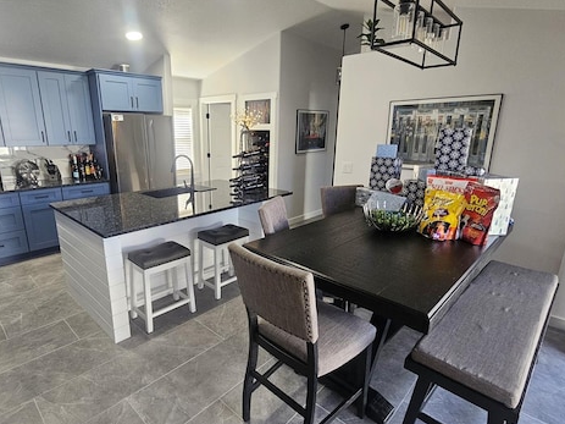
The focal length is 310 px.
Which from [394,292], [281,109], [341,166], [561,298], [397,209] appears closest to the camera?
[394,292]

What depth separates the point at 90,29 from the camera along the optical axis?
328 centimetres

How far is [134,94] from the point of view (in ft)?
13.5

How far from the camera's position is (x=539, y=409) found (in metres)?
1.90

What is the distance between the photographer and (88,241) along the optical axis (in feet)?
7.05

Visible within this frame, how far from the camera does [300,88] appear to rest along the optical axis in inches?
198

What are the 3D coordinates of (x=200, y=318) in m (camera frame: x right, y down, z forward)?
(-0.68, 0.87, 2.53)

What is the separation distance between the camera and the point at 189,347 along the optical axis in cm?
218

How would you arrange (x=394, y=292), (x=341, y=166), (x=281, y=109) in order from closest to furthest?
1. (x=394, y=292)
2. (x=341, y=166)
3. (x=281, y=109)

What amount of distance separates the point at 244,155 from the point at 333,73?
3.31 meters

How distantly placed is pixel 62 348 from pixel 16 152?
2.92m

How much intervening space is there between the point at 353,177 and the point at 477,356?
265 cm

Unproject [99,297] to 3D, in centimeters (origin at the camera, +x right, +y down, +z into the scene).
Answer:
(-139, 65, 223)

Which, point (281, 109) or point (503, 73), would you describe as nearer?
point (503, 73)

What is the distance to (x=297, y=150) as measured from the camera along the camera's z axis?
522 centimetres

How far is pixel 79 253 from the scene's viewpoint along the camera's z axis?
232 centimetres

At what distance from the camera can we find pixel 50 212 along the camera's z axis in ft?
11.6

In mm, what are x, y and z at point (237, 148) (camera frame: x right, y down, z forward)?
(-807, -1097, 5394)

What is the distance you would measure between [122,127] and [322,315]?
3645mm

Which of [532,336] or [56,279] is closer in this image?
[532,336]

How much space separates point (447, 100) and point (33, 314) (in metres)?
4.10

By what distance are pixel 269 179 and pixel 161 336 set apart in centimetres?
322

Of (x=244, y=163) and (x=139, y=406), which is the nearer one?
(x=139, y=406)
